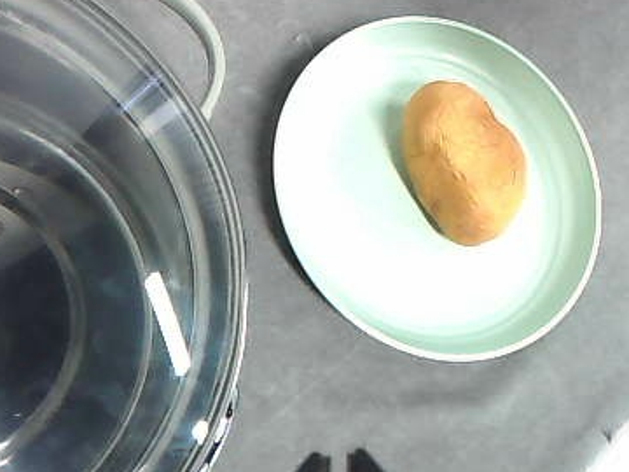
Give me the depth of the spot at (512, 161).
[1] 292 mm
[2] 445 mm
2
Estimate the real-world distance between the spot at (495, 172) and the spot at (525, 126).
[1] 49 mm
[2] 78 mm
2
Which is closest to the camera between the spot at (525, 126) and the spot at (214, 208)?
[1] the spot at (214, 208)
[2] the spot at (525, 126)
1
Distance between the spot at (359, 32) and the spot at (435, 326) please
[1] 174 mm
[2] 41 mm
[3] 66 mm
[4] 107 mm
1
